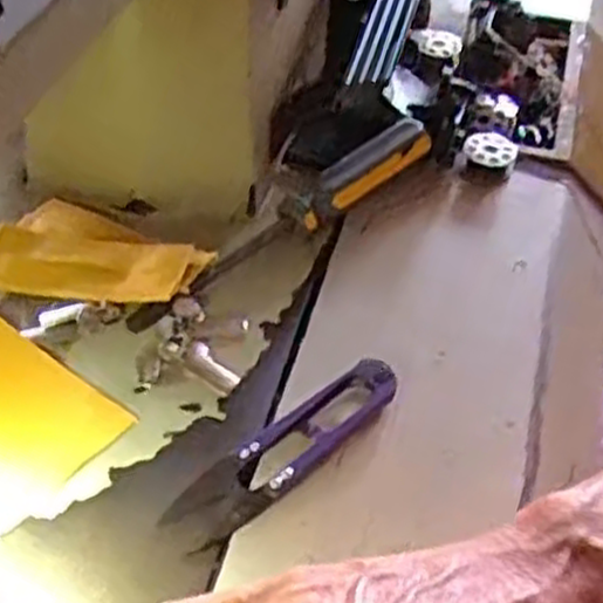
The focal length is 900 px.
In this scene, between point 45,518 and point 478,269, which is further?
point 478,269

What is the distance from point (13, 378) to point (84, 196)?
0.351ft

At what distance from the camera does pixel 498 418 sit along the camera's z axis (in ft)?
1.109

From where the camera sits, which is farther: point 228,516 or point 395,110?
point 395,110

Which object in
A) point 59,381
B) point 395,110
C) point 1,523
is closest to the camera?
point 1,523

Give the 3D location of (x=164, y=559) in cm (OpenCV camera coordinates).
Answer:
(-4.4, 8.3, 28.7)

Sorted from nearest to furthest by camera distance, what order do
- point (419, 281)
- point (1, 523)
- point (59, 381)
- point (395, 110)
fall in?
point (1, 523) < point (59, 381) < point (419, 281) < point (395, 110)

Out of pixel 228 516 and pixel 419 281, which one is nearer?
pixel 228 516

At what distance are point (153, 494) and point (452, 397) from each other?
0.119 metres

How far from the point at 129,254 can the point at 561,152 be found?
0.227m

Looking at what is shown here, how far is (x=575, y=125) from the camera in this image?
47.4 centimetres

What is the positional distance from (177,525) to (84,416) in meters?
0.057

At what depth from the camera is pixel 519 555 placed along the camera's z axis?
9.69 inches

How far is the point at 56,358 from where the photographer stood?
0.342 meters

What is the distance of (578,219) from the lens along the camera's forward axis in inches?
17.11

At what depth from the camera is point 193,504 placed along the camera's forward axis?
0.302 metres

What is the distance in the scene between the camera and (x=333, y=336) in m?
0.360

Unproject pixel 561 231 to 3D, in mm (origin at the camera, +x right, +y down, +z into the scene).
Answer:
(119, -32, 417)

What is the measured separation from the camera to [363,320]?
36.5cm

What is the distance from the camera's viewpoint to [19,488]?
0.300 m

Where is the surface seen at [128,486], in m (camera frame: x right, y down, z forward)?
(-0.060, 0.064, 0.307)

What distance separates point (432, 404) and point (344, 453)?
44mm

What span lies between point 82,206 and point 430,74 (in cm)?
20.2
